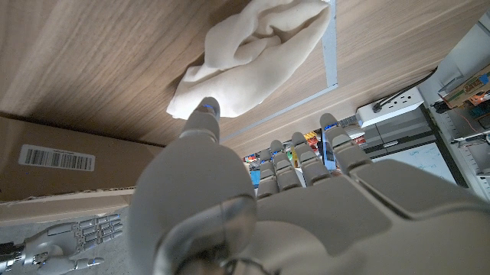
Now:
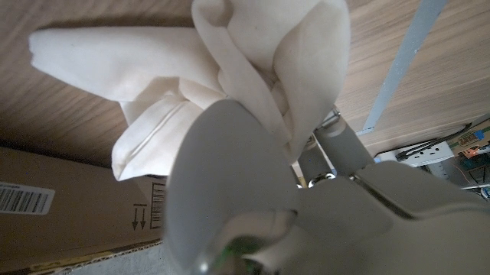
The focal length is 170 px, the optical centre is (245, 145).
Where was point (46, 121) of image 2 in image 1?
[81, 106]
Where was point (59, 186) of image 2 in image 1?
[96, 153]
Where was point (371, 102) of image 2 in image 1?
[321, 62]
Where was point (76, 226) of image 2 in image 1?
[113, 179]
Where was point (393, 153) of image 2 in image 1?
[370, 106]
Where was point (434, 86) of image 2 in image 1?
[371, 41]
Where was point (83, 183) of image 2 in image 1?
[111, 151]
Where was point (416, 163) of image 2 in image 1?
[390, 112]
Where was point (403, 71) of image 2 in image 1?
[333, 34]
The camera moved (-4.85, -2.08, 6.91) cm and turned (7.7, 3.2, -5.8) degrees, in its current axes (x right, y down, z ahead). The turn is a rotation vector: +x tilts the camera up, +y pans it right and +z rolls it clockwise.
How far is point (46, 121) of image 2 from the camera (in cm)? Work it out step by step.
In image 1: (81, 106)
Lens distortion: small
With the camera's turn undone = (81, 106) rotated by (-7.7, -3.2, 5.8) degrees = (71, 111)
Shift in x = 71 - 46 = 25 px
Pixels from centre = 71 - 245 = -174 px
Depth = (focal length * move right - pixels from centre * move ahead) / shift = (170 * (-4.85) - (-174) * 6.91) / 25 = (-824.5 - (-1202.34)) / 25 = 377.84 / 25 = 15.1 cm
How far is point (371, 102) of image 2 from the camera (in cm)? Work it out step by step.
In image 1: (321, 62)
Lens distortion: small, but non-square pixels can throw off triangulation
Depth ≈ 22.1 cm
